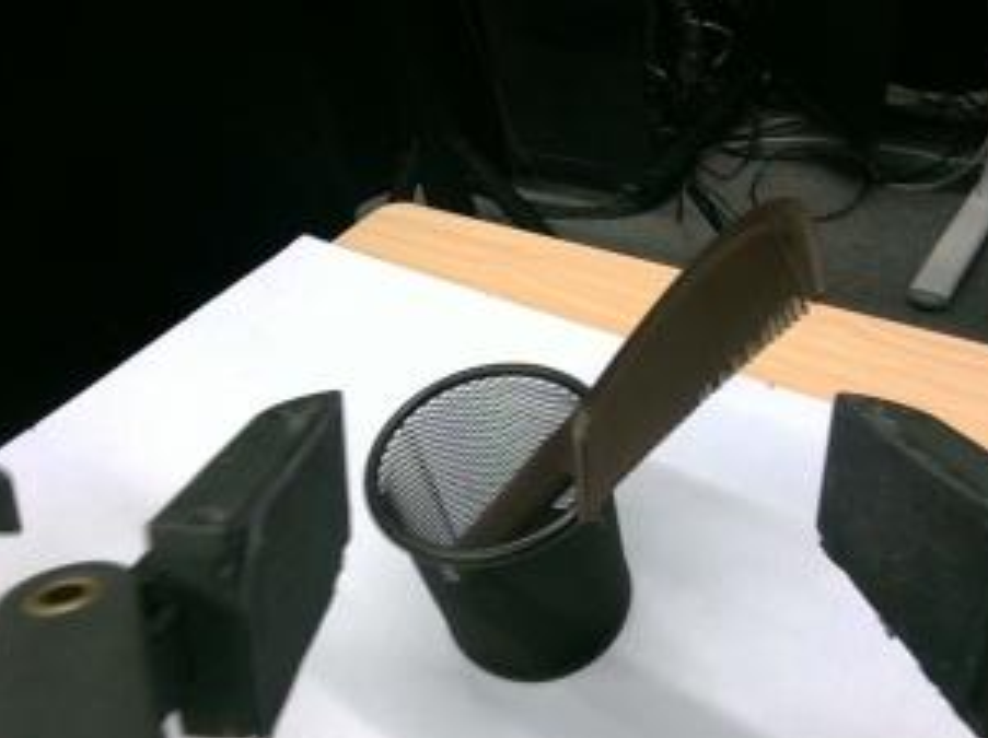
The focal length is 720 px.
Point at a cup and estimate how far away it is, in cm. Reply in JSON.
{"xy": [533, 595], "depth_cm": 24.6}
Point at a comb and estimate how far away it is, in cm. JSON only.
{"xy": [730, 303], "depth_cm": 17.6}
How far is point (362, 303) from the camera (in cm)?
50.2
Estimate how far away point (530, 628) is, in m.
0.261
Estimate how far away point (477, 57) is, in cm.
142.9
